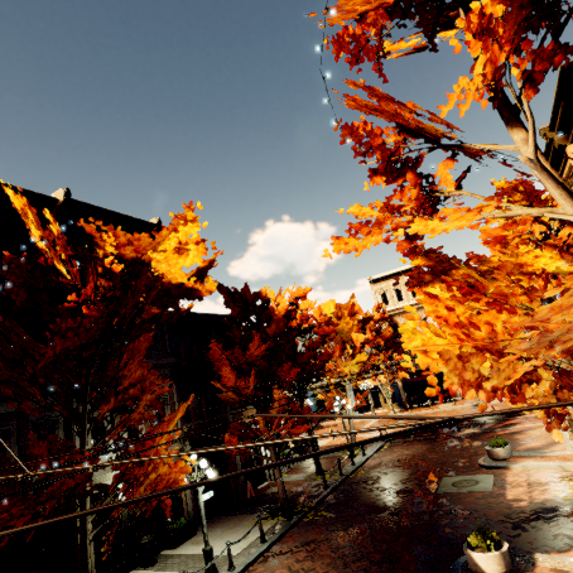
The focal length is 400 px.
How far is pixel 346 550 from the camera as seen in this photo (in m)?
13.2

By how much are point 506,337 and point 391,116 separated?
523cm

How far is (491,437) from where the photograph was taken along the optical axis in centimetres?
2412

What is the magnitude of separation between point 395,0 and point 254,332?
13.6 meters

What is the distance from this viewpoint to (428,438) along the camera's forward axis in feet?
89.2

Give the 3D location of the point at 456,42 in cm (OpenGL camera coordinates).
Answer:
(190, 276, -459)

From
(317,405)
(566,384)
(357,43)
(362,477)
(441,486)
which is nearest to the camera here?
(566,384)

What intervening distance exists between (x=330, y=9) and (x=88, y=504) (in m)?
15.8

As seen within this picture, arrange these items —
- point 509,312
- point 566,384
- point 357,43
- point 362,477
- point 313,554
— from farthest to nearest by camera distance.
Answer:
point 362,477 > point 313,554 > point 357,43 > point 566,384 > point 509,312

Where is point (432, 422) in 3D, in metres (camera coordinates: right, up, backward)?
(0.91, -0.85, -2.61)

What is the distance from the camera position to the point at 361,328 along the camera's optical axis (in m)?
28.7

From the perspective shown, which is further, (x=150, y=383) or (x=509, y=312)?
(x=150, y=383)

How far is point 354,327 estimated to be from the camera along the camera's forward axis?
26430 millimetres

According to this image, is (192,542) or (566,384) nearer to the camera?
(566,384)

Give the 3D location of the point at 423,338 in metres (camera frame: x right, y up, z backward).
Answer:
(2.24, -0.86, -6.84)

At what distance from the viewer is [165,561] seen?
1487 centimetres

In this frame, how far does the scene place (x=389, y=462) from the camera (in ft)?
75.7

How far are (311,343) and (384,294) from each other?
81.0 ft

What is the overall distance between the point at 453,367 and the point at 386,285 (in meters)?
42.0

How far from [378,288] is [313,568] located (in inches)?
1409

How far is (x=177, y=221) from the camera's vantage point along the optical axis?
9.42 meters

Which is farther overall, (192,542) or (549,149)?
(549,149)

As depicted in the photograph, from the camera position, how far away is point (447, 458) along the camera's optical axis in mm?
21491
